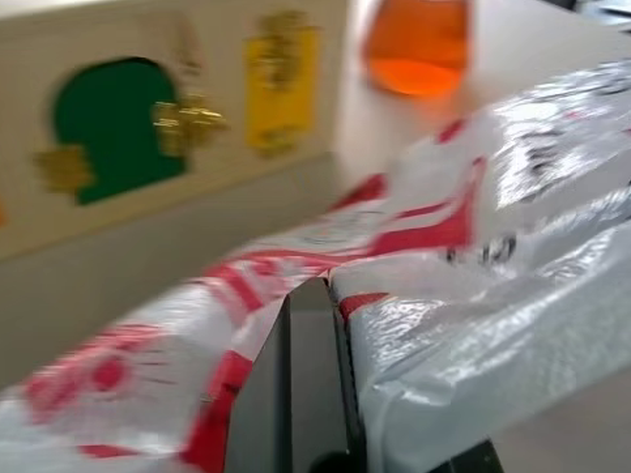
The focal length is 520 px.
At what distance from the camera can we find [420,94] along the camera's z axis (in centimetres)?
38.7

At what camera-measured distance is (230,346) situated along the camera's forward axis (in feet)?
0.349

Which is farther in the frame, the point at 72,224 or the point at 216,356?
the point at 72,224

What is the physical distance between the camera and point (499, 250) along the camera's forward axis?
4.17 inches

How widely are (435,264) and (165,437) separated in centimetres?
6.1

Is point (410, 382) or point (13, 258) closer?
point (410, 382)

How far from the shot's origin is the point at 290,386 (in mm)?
66

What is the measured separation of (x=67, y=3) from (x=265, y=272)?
5.25 inches

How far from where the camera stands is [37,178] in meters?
0.215

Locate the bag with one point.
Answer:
[480, 322]

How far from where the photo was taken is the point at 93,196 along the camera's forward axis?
237 millimetres

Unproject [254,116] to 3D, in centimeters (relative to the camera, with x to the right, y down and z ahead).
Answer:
(-3.2, -6.1, 26.4)

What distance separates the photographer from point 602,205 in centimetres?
8.8

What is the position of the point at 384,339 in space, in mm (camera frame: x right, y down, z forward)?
(9, 14, 69)

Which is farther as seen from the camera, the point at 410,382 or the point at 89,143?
the point at 89,143

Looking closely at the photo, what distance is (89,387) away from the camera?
0.322 feet

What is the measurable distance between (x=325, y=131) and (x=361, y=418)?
0.837 feet

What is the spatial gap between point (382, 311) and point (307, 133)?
0.234 metres
